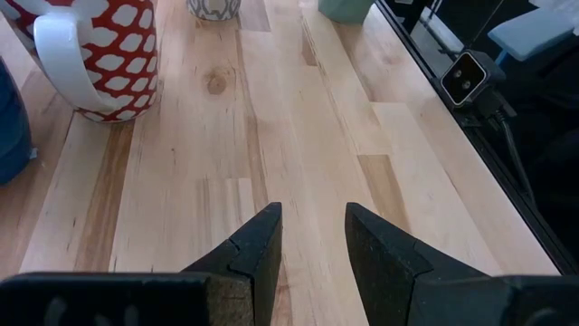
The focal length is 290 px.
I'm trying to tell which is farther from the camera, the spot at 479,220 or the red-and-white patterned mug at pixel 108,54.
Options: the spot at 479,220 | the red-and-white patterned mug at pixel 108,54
the spot at 479,220
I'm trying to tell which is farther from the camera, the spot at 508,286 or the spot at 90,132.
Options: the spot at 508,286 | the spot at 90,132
the spot at 90,132
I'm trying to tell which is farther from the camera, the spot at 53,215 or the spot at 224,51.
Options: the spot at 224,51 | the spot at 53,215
the spot at 224,51
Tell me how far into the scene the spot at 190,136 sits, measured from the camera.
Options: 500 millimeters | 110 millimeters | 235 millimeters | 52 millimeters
235 millimeters
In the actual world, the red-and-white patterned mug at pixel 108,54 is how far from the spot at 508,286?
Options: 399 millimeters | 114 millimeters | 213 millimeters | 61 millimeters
213 millimeters
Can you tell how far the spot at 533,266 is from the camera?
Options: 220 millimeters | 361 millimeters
220 millimeters
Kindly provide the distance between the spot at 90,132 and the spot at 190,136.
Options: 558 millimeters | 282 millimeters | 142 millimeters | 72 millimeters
72 millimeters
